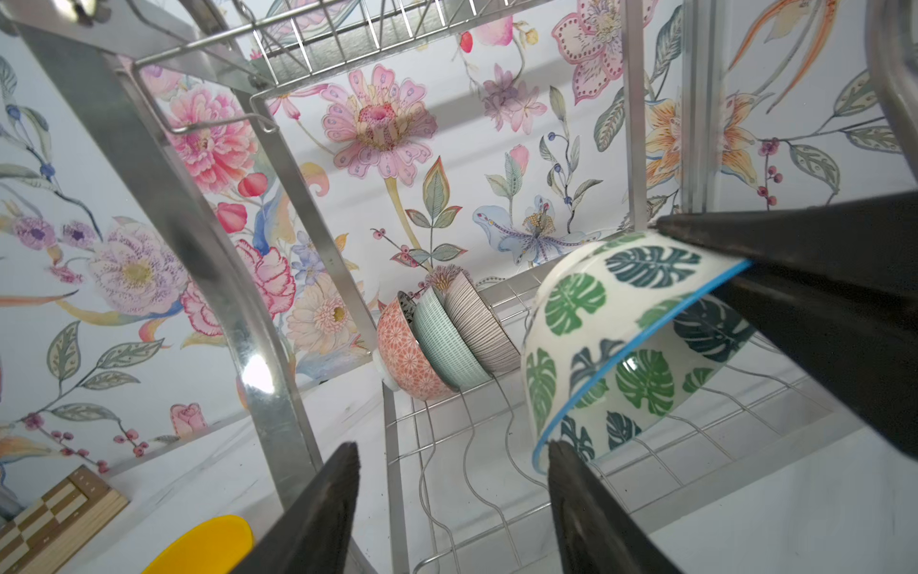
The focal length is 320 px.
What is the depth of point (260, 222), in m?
0.450
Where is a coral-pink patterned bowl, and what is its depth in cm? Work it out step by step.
Position in the image: (409, 367)
Edge pixels: (386, 307), (429, 399)
Apparent size = √((429 - 386)² + (399 - 307)²) = 102 px
Real size ≈ 9.3 cm
Depth = focal length · real size / apparent size = 320 · 9.3 / 102 = 29.2 cm
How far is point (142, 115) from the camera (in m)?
0.123
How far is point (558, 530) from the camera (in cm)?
8.8
